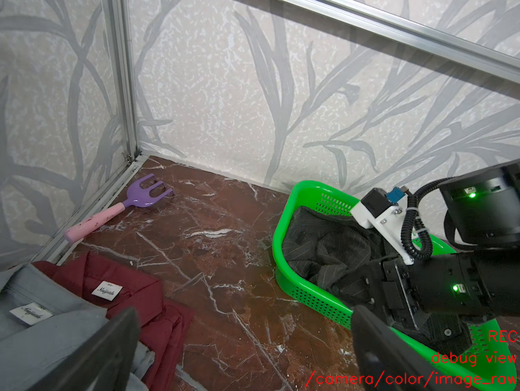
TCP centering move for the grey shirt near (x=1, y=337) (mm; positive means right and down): (-246, +133)
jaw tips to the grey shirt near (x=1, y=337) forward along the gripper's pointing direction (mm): 79
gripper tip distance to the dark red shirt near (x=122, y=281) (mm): 318
